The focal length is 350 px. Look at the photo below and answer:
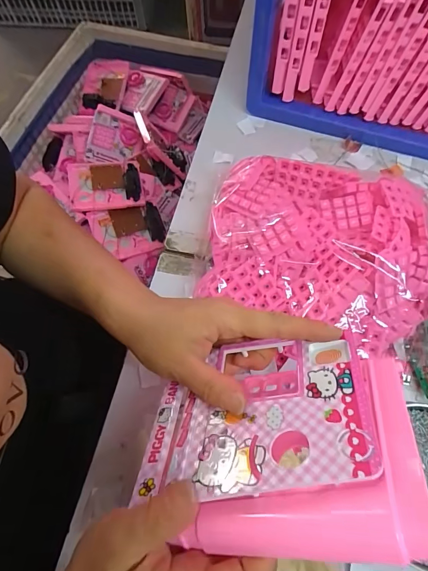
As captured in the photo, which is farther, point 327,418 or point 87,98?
point 87,98

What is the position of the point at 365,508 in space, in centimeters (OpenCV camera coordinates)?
(7.2, 10.5, 16.1)

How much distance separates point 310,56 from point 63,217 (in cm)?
38.3

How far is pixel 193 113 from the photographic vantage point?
3.484ft

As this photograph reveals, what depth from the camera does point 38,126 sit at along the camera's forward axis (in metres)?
0.972

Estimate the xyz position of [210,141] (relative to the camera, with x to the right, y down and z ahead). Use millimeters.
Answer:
(-4, -212, 508)

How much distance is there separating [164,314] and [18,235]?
0.546 feet

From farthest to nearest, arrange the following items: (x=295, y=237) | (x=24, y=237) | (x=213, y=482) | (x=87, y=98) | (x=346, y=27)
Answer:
(x=87, y=98) > (x=346, y=27) > (x=295, y=237) > (x=24, y=237) > (x=213, y=482)

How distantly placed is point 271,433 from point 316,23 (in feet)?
1.559

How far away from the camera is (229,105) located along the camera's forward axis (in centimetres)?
55.2

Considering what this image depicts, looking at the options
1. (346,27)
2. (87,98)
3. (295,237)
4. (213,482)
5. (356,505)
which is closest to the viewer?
(356,505)

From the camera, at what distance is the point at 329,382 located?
0.694 ft

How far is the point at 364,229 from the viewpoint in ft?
1.224

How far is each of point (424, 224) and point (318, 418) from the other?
27.0 centimetres

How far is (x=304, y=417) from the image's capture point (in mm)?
199

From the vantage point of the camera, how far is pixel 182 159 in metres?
0.941

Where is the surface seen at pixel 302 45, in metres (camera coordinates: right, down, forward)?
(0.115, -0.311, 0.440)

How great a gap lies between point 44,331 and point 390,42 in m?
0.537

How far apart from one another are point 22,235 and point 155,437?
0.220 m

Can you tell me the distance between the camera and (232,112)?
542 millimetres

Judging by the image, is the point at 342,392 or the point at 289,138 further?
the point at 289,138

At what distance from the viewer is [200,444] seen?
0.216 m

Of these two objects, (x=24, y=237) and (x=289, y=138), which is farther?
(x=289, y=138)
